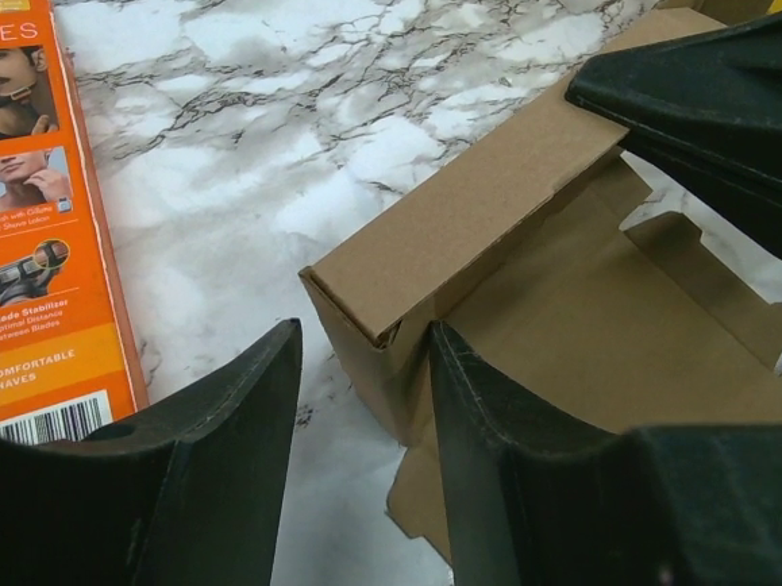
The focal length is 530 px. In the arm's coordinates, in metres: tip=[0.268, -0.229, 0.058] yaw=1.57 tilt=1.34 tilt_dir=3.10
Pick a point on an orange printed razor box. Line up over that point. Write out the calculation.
Orange printed razor box: pixel (46, 366)
Where the gripper would land: (364, 335)
Error right in the image: about -0.089 m
Error up in the image: about -0.008 m
Image right, in the arm's axes = (cos(yaw), sin(yaw)) = (cos(1.57), sin(1.57)) = (0.001, 1.000)
Image up, in the arm's axes = (-sin(yaw), cos(yaw)) = (-1.000, 0.001)
Move = error right * image right + error up * image up = -0.089 * (0.001, 1.000) + (-0.008) * (-1.000, 0.001) = (0.008, -0.089) m
Target = tip + move = (0.268, -0.229) + (0.008, -0.089) = (0.276, -0.318) m
Distance to move = sqrt(0.008^2 + (-0.089)^2) = 0.089 m
Lined up to begin with (within 0.02 m)? 0.089 >= 0.02, so no
